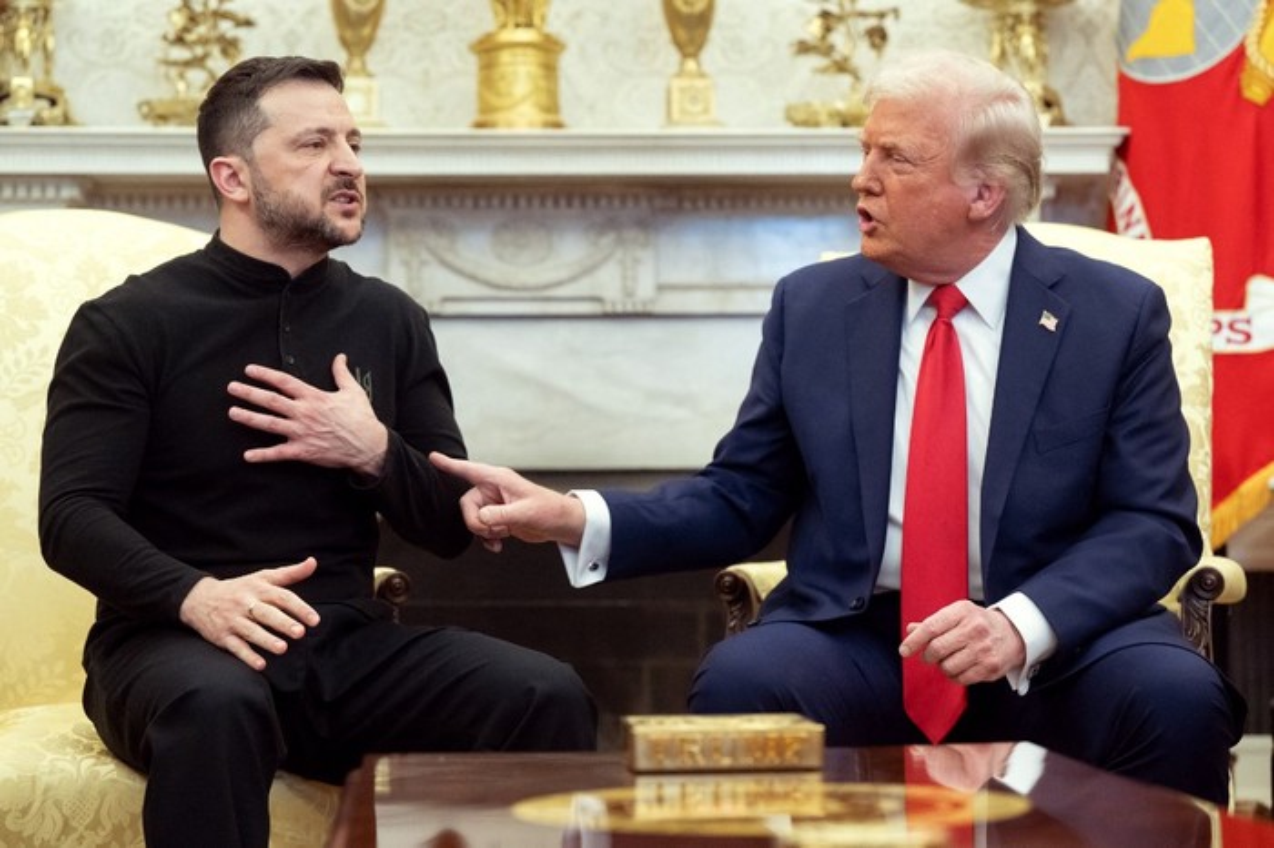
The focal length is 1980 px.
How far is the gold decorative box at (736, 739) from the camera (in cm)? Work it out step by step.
Edge pixels: (626, 745), (824, 741)
Physical size ≈ 21.0 cm
Size in the image = √((824 - 626)² + (745 - 741)²) = 198 px
Distance from the camera = focal length · physical size / size in the image = 1980 · 21.0 / 198 = 210.0 cm
